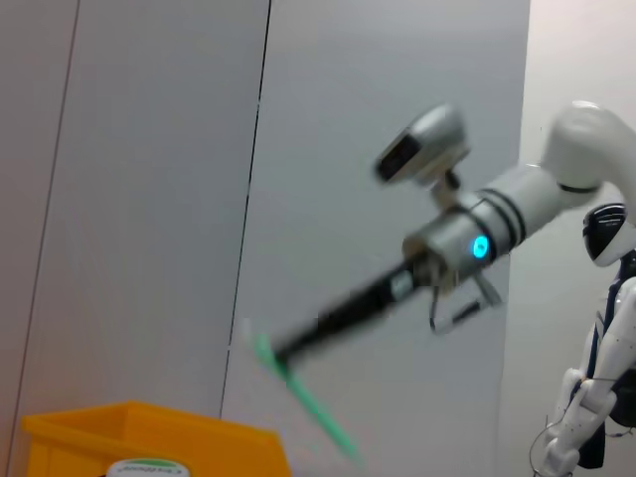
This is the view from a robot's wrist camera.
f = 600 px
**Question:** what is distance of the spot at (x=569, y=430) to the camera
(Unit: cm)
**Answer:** Around 178.9cm.

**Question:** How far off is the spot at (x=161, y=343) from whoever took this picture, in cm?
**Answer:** Around 77.9cm.

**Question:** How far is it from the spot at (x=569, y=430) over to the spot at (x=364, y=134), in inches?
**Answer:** Around 51.4in.

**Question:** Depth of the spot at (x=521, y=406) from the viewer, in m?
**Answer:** Around 2.400m.

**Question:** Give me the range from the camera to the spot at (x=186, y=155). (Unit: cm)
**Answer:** Around 80.8cm.

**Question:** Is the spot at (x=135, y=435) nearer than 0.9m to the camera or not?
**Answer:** Yes.

